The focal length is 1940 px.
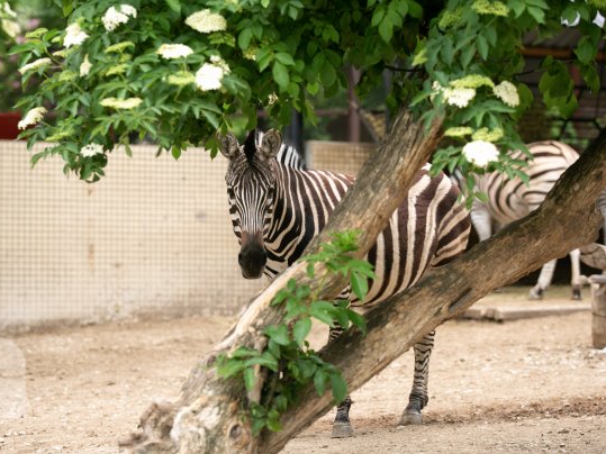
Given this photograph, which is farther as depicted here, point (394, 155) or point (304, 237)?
point (304, 237)

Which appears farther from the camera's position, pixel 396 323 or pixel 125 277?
pixel 125 277

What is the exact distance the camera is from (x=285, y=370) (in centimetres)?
739

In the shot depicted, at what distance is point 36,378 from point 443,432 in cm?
545

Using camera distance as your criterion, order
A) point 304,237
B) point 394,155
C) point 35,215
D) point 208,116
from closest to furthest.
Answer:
point 208,116 < point 394,155 < point 304,237 < point 35,215

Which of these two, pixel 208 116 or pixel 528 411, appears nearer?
pixel 208 116

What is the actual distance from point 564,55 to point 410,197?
1009cm

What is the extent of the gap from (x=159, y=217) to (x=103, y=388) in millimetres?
4738

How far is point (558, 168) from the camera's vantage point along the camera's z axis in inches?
700

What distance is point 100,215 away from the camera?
1836cm

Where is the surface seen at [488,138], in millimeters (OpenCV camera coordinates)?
(570, -271, 5956)

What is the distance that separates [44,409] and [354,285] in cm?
628

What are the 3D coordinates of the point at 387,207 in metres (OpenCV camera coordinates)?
(0.33, -0.08, 7.55)

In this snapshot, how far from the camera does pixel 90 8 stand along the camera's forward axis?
21.7 feet

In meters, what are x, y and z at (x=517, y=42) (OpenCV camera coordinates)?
(0.72, -0.62, 6.53)

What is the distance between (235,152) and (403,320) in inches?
72.7

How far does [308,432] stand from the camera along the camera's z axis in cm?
1081

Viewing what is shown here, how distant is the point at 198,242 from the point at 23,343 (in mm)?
2422

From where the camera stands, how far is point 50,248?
18.1 metres

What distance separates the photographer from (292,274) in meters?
7.33

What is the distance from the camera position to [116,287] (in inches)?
725

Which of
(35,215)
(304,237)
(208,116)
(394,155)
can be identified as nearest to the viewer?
(208,116)

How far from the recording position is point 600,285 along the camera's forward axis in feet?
46.8
